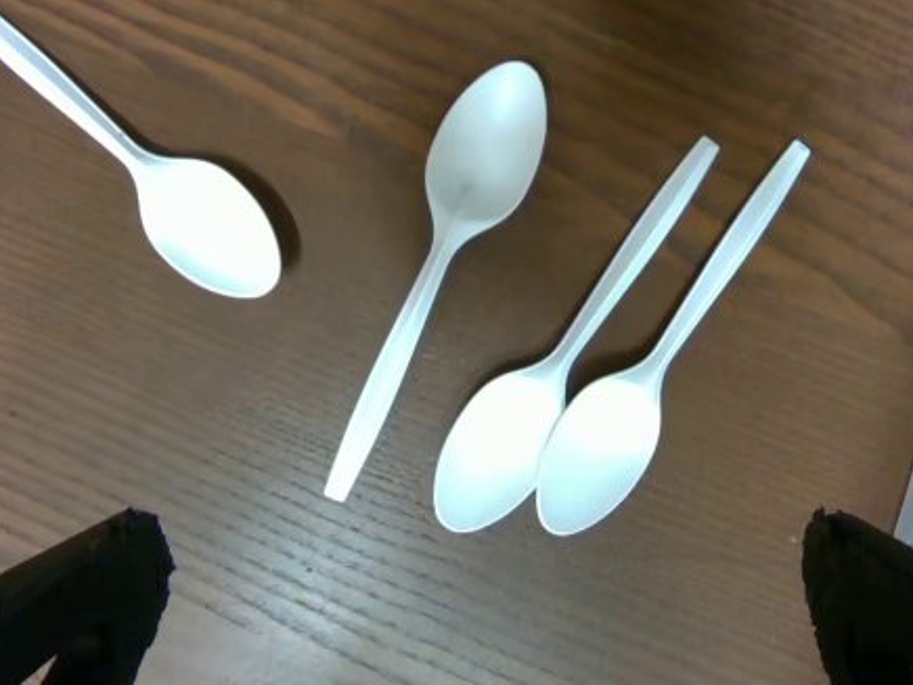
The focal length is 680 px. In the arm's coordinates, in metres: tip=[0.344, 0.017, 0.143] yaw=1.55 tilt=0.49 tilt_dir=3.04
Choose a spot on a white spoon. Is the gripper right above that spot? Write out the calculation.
White spoon: pixel (606, 434)
Going straight down, the gripper lands at: (457, 419)
Gap right in the image: about 0.052 m
Gap up in the image: about -0.005 m
Image right, in the arm's axes = (cos(yaw), sin(yaw)) = (cos(1.55), sin(1.55)) = (0.021, 1.000)
Image up, in the arm's axes = (-sin(yaw), cos(yaw)) = (-1.000, 0.021)
Move = gap right * image right + gap up * image up = 0.052 * (0.021, 1.000) + (-0.005) * (-1.000, 0.021) = (0.006, 0.052) m
Goal = tip + move = (0.344, 0.017) + (0.006, 0.052) = (0.350, 0.069) m
Length of the move = sqrt(0.006^2 + 0.052^2) = 0.052 m
Lined up (within 0.02 m)? 0.052 >= 0.02, so no
